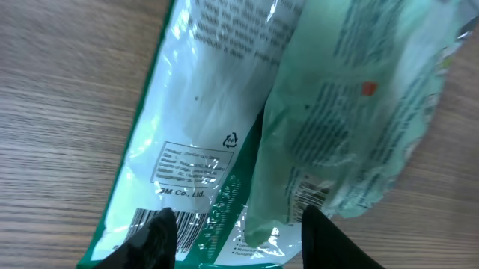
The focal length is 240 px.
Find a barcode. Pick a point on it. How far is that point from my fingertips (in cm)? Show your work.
Where the fingertips would meet: pixel (238, 220), depth ≈ 9.5 cm
Barcode: pixel (310, 195), depth ≈ 10.8 cm
Forward = object depth − fingertip depth = 10.8 − 9.5 = 1.3 cm
Right of the fingertips ≈ 3.2 cm
Down from the fingertips ≈ -0.7 cm
Total distance = √(forward² + right² + down²) = √(1.3² + 3.2² + (-0.7)²) = 3.5 cm
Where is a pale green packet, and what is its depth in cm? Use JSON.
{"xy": [353, 99], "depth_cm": 9.0}
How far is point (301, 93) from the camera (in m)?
0.090
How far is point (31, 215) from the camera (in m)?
0.125
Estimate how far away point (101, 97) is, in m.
0.105
